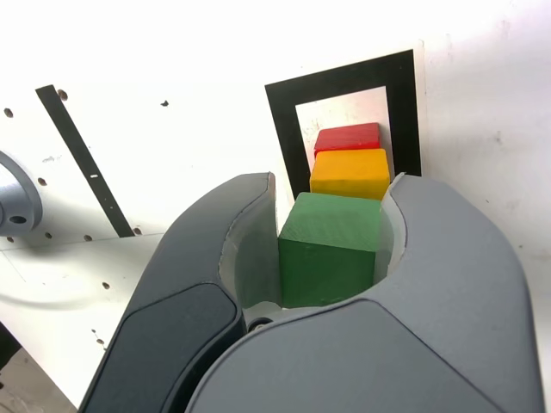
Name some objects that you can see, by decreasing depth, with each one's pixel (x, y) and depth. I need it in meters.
red block: [363, 136]; 0.212 m
yellow block: [353, 173]; 0.176 m

